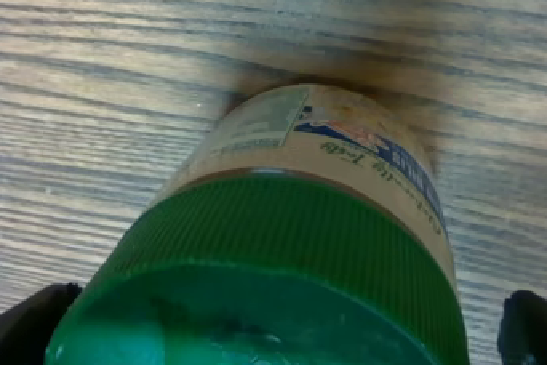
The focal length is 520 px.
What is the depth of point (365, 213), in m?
0.083
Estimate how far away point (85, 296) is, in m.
0.071
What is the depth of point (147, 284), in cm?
6.8
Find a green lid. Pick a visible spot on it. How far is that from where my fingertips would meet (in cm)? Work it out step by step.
Where the fingertips would meet: at (293, 315), depth ≈ 9.5 cm
Green lid: at (264, 304), depth ≈ 6.8 cm
Forward = object depth - fingertip depth = 6.8 - 9.5 = -2.7 cm
Right of the fingertips ≈ -0.4 cm
Down from the fingertips ≈ -1.1 cm
Distance = sqrt(forward^2 + right^2 + down^2) = sqrt((-2.7)^2 + (-0.4)^2 + (-1.1)^2) = 2.9 cm
